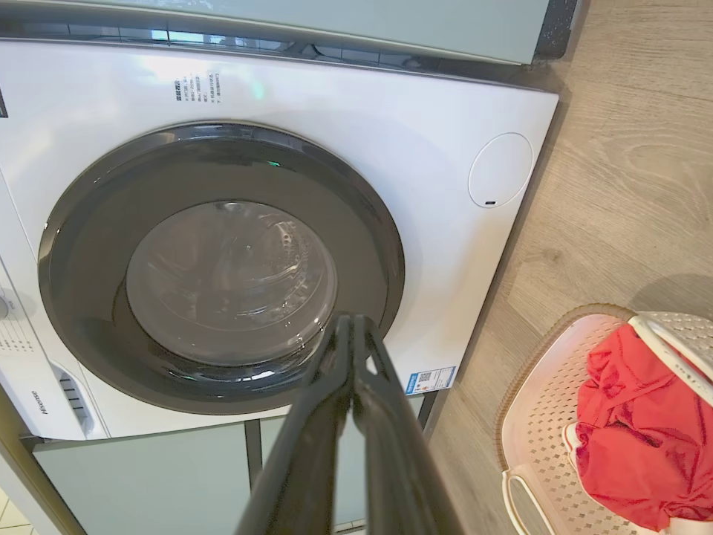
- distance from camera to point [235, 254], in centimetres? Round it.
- Roughly 53 centimetres from the viewpoint.
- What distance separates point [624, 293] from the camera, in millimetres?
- Around 480 millimetres.
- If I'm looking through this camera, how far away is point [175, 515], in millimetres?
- It's roughly 805 millimetres from the lens.
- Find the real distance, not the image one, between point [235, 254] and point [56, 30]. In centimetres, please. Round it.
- They're about 32 centimetres apart.
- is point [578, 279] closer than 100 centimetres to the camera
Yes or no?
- yes
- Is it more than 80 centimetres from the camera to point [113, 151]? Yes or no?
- no
